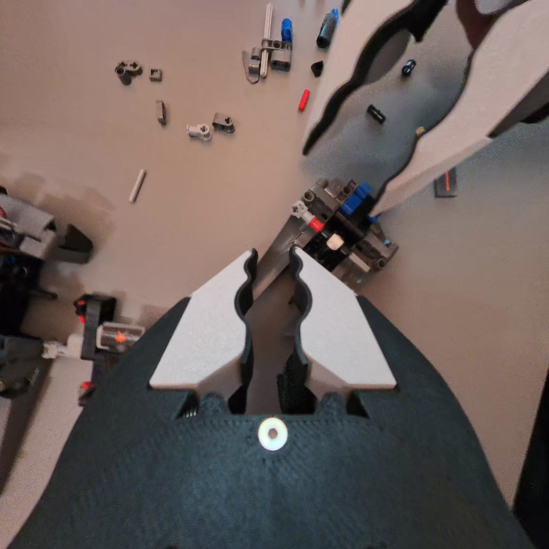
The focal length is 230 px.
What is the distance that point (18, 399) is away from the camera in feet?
0.443

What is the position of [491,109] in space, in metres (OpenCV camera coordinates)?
(0.088, -0.068, 0.094)

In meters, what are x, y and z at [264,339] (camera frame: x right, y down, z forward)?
(-0.007, 0.046, 0.162)

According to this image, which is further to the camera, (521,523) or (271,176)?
(521,523)

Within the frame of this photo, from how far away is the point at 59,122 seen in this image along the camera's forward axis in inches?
6.35

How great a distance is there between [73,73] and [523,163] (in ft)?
1.141

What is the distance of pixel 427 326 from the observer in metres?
0.171

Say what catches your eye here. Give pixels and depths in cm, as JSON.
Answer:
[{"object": "counter", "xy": [193, 214], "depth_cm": 16.4}, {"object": "assembly", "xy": [274, 258], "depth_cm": 15.2}]

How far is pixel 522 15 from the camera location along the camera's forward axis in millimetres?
80

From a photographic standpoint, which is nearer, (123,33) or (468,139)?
(468,139)

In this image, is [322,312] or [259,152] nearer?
[322,312]

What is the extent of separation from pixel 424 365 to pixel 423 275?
5.05 inches

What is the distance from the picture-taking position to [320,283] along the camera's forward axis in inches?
4.01

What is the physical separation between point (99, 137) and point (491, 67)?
221 mm

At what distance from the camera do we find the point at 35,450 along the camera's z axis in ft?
0.479

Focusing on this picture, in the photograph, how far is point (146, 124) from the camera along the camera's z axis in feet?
0.544

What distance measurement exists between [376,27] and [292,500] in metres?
0.171

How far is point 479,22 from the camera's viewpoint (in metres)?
0.120
